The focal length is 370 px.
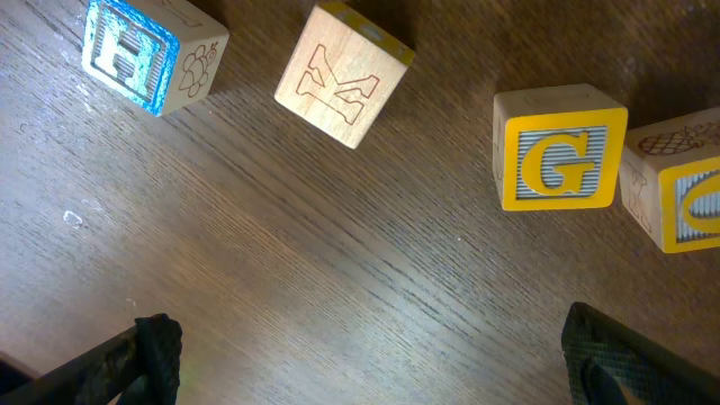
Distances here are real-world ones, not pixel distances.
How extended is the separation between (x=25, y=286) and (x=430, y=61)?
297mm

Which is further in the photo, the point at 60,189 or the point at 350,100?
the point at 60,189

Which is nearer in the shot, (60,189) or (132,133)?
(132,133)

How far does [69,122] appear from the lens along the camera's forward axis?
17.0 cm

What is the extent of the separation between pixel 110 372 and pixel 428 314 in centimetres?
14.2

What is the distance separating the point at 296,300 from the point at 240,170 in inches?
3.06

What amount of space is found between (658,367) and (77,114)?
0.22m

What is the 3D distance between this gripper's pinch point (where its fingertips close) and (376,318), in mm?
100

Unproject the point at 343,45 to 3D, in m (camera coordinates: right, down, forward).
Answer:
(-0.005, -0.044, 0.103)

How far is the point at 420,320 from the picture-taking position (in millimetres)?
186

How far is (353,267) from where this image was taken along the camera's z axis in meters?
0.18

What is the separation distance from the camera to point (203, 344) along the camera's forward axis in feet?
0.77

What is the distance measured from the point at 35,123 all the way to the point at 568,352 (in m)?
0.24

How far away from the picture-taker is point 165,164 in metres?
0.17

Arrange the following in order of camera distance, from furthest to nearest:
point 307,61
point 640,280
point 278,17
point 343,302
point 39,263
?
point 39,263, point 343,302, point 640,280, point 278,17, point 307,61

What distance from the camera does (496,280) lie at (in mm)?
165

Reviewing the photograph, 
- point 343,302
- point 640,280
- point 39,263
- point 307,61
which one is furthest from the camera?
point 39,263

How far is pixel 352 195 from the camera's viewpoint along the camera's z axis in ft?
0.52

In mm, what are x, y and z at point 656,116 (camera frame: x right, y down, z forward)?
(98, -29, 120)

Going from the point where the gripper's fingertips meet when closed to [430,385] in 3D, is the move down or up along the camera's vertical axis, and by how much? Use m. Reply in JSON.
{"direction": "down", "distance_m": 0.071}

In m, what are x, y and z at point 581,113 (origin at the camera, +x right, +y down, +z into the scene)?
(0.060, -0.024, 0.098)

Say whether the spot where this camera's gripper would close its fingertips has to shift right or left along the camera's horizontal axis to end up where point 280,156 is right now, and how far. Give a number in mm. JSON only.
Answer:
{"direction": "left", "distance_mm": 33}

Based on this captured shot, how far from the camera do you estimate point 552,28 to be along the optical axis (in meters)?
0.11

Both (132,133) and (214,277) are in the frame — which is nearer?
(132,133)

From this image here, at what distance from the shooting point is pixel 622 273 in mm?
150

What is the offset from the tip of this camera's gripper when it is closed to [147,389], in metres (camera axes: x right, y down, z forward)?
(-0.045, 0.006, -0.018)

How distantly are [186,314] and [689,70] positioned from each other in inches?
10.25
